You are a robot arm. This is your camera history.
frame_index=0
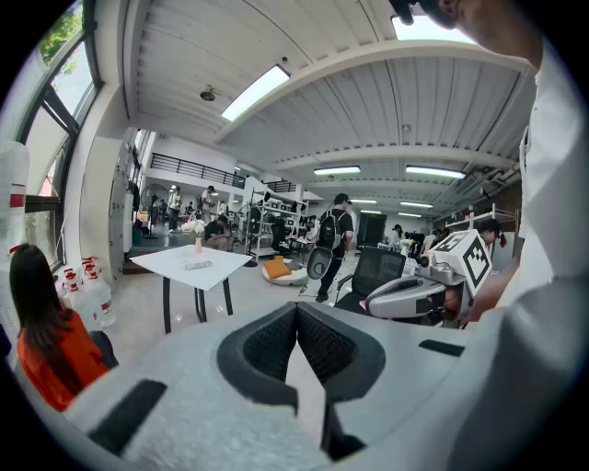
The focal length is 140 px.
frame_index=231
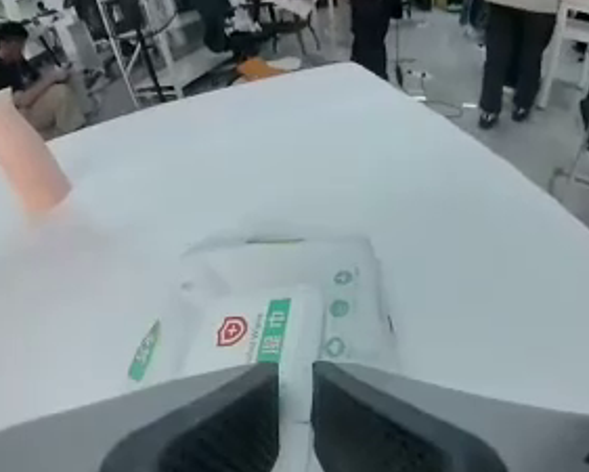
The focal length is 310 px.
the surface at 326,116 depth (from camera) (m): 0.37
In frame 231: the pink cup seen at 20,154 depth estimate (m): 0.26
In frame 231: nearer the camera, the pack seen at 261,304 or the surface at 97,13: pack seen at 261,304
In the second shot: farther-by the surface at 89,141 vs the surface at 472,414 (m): 0.35
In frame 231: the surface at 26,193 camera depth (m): 0.28
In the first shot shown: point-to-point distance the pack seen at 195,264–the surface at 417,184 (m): 5.47
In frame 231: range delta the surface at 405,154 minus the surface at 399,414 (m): 0.22
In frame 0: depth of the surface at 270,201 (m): 3.93
